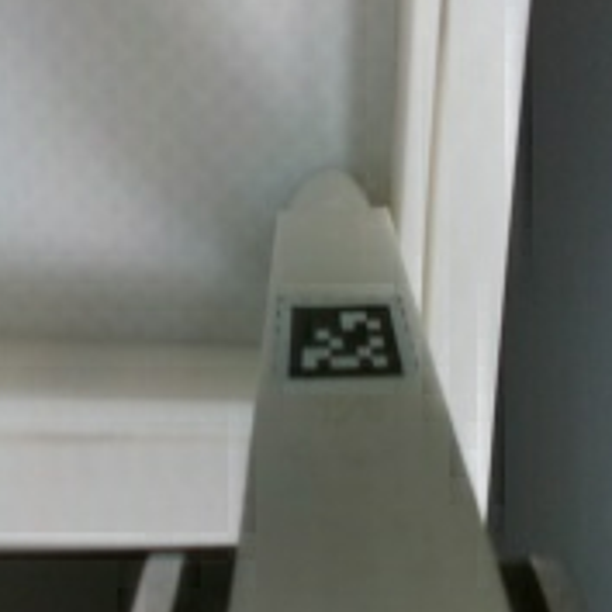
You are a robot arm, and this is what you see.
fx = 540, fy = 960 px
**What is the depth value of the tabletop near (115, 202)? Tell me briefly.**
It's roughly 180 mm from the lens.

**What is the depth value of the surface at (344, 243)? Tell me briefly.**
It's roughly 127 mm from the lens.

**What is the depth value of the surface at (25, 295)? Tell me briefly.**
It's roughly 185 mm from the lens.

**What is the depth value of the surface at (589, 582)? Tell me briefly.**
It's roughly 209 mm from the lens.

